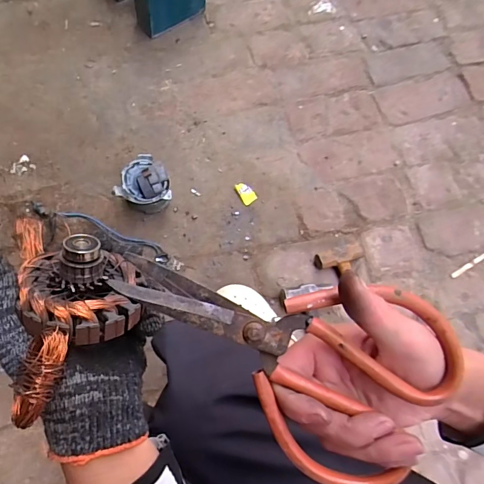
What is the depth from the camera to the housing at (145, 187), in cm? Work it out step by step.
Edges: (123, 168), (170, 201)
Physical span parallel to the image plane ≈ 12.7 cm
Span in pixels = sqrt((170 - 123)^2 + (201 - 168)^2) = 57 px
Focal length ≈ 410 px
Depth = focal length * physical span / span in pixels = 410 * 12.7 / 57 = 91.4 cm
